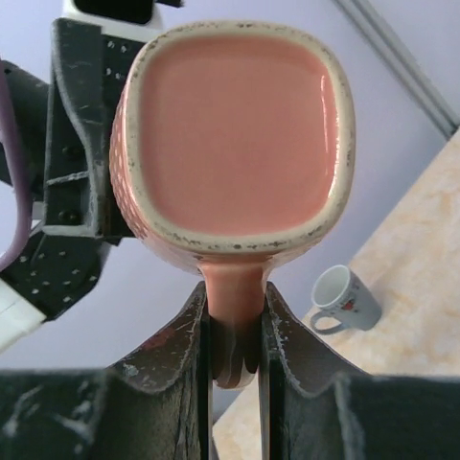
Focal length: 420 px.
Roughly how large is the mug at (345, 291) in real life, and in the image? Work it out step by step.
True span ~ 9.6 cm
Opposite edges: (345, 265), (345, 329)
Apparent span = 329 - 265 = 64 px
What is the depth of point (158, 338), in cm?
9.2
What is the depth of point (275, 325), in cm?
10.0
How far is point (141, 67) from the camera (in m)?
0.085
